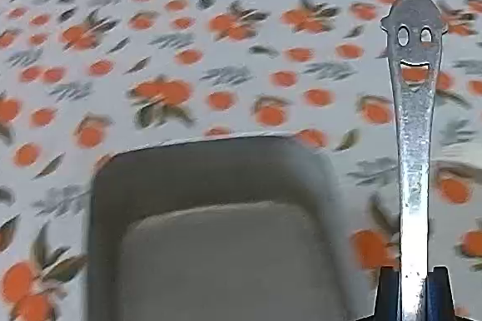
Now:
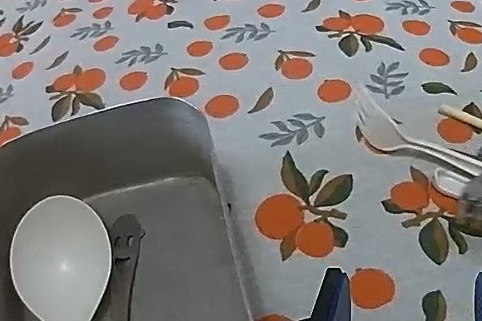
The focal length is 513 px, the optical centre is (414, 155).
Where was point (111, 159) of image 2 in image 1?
[219, 180]
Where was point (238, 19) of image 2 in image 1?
[319, 55]
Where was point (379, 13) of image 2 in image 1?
[447, 70]
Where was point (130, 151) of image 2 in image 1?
[238, 176]
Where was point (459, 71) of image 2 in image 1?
out of view
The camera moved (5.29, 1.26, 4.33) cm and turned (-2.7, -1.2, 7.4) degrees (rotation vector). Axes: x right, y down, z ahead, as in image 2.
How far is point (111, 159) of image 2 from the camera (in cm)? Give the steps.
Same point in image 1: (219, 180)
Lens distortion: too large to triangulate
Depth by eye ≈ 22.7 cm
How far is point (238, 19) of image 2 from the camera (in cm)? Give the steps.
Same point in image 1: (319, 55)
Lens distortion: too large to triangulate
Depth by eye ≈ 36.3 cm
